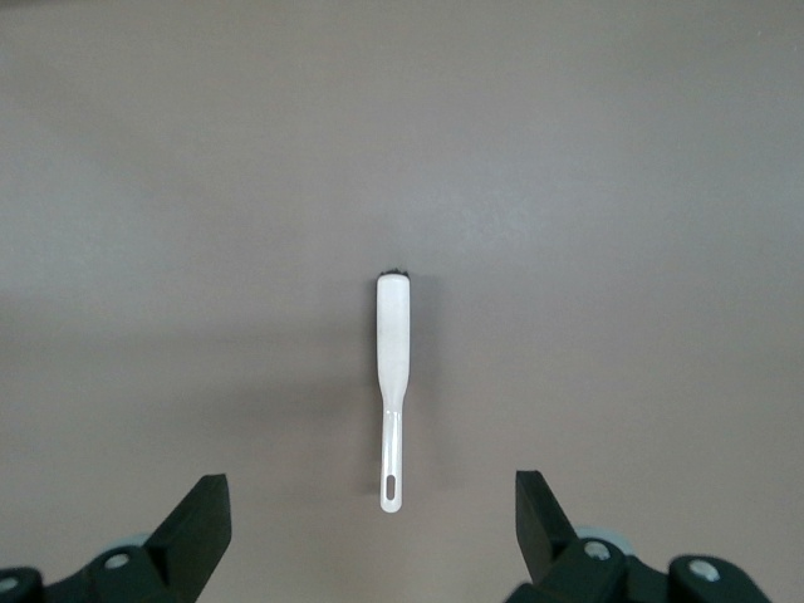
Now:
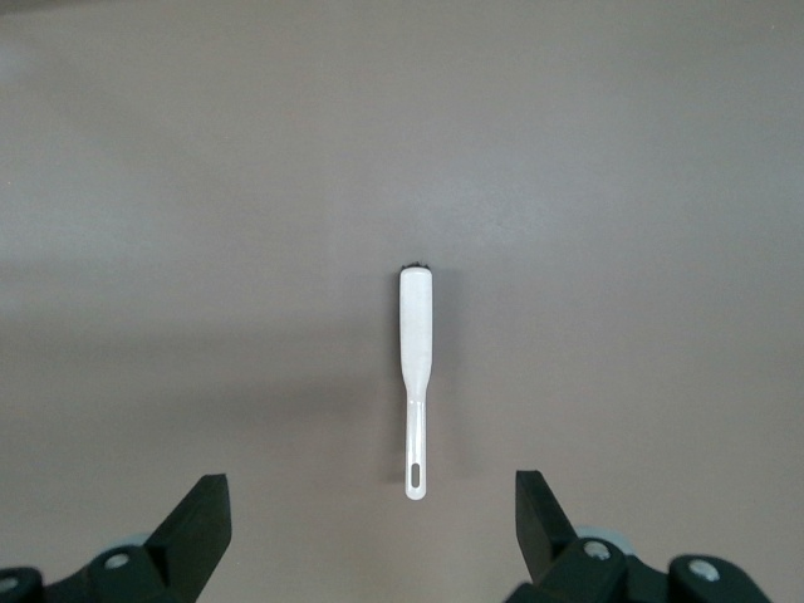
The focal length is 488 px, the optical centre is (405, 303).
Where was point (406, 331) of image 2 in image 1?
[383, 339]
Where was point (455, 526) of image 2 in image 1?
[433, 539]
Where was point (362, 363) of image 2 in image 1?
[339, 371]
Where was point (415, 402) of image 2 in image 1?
[391, 412]
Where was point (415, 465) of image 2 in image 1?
[390, 477]
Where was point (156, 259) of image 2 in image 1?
[130, 262]
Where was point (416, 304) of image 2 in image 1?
[393, 312]
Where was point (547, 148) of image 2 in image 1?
[529, 154]
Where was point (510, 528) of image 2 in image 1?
[489, 541]
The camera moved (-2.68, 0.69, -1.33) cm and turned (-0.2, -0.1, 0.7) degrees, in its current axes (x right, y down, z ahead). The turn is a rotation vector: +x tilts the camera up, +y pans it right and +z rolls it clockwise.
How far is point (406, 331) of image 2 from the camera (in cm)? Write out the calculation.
Same point in image 1: (383, 339)
Lens distortion: small
Corrected for the turn = (383, 339) rotated by (0.2, 0.1, -0.7) degrees = (384, 338)
Disparity in x = 384 - 406 = -22 px
Pixels from centre = 384 - 405 = -21 px
Depth = (focal length * move right - pixels from centre * move ahead) / disparity = (488 * (-2.68) - (-21) * (-1.33)) / (-22) = (-1307.84 - 27.93) / (-22) = -1335.77 / (-22) = 60.7 cm
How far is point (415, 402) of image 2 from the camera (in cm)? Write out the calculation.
Same point in image 1: (391, 412)
Lens distortion: small
Corrected for the turn = (391, 412) rotated by (0.2, 0.1, -0.7) degrees = (393, 410)
Disparity in x = 393 - 415 = -22 px
Pixels from centre = 393 - 405 = -12 px
Depth = (focal length * move right - pixels from centre * move ahead) / disparity = (488 * (-2.68) - (-12) * (-1.33)) / (-22) = (-1307.84 - 15.96) / (-22) = -1323.8 / (-22) = 60.2 cm
